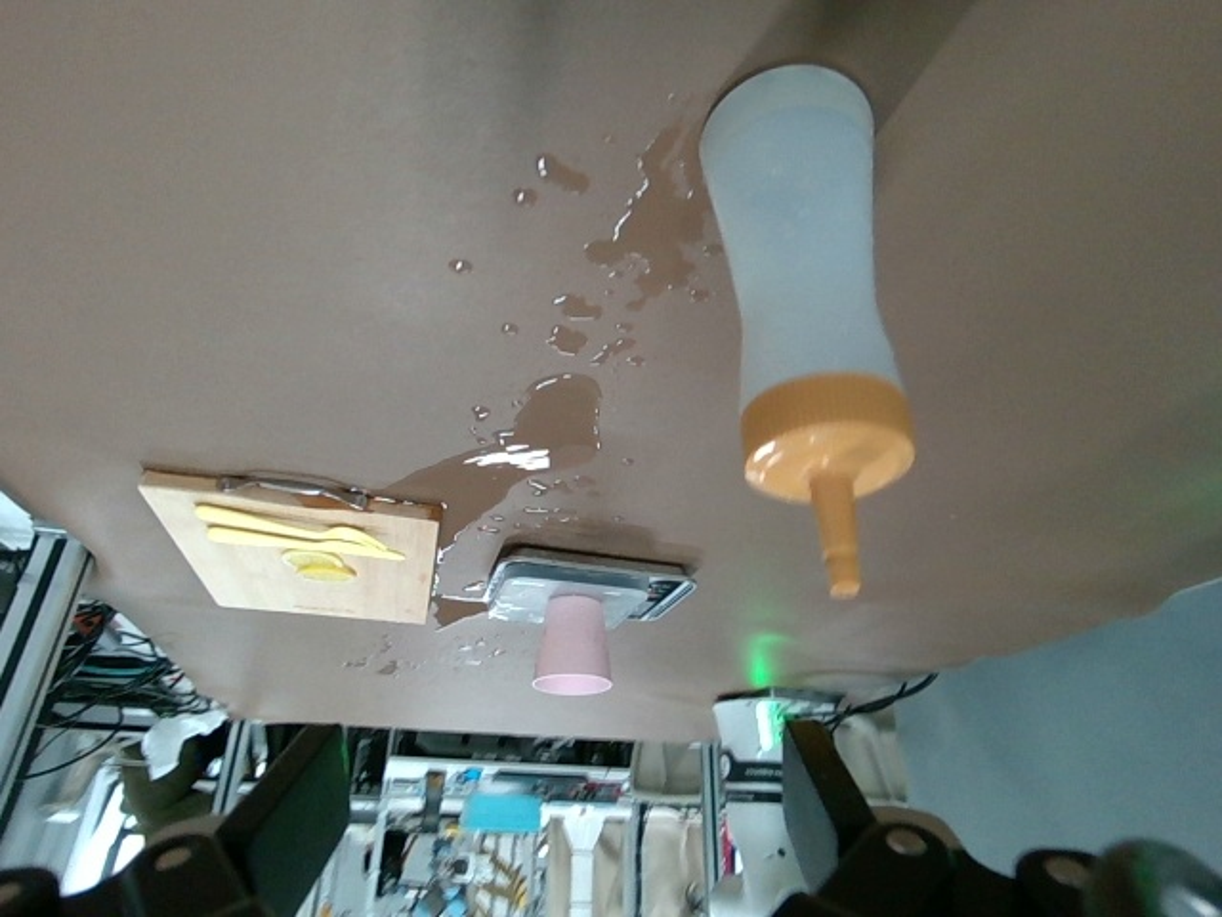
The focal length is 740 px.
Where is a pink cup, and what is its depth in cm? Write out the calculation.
Pixel: (569, 663)
Endpoints: (572, 597), (572, 694)
Size in pixels = 694 - 597 = 97 px
Real size ≈ 9.4 cm
Depth = focal length × real size / size in pixels = 740 × 9.4 / 97 = 71.7 cm
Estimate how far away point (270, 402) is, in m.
0.504
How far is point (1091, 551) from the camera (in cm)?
72.0
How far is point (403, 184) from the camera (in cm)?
33.7
